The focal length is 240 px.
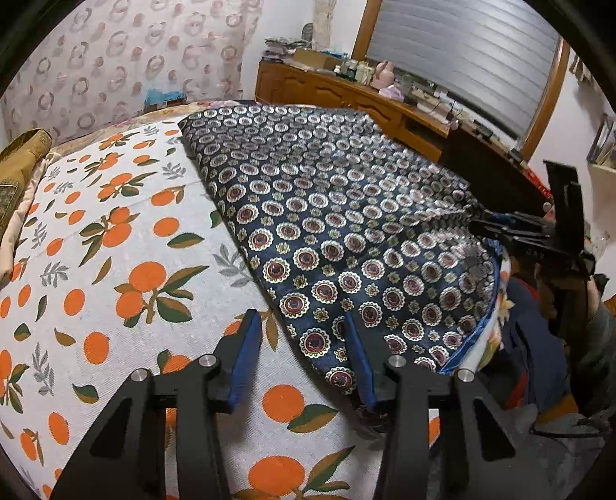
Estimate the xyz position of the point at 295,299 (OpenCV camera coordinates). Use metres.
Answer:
(-0.004, 0.024, 0.141)

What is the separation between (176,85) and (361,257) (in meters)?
2.111

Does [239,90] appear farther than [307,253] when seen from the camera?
Yes

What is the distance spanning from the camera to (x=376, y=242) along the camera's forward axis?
0.175 meters

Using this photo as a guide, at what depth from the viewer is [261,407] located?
109mm

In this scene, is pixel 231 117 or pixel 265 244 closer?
pixel 265 244

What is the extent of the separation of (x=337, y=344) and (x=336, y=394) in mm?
32

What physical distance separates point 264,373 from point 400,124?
1.372m

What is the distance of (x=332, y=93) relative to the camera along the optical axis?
50.96 inches

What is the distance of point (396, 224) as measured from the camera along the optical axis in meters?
0.190

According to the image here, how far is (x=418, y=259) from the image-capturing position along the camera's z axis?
0.172 m

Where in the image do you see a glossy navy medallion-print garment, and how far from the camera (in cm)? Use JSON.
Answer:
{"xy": [327, 230], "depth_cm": 17.2}

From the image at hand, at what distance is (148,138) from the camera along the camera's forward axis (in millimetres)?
250

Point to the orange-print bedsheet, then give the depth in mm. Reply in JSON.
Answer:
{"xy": [115, 270], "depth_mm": 131}

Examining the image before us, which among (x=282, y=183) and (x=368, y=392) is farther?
(x=282, y=183)

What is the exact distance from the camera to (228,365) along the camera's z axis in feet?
0.257

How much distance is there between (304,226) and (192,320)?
10.0 centimetres

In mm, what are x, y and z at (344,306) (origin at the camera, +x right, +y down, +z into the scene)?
(26, 29, 141)

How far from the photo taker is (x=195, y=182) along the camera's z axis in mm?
206
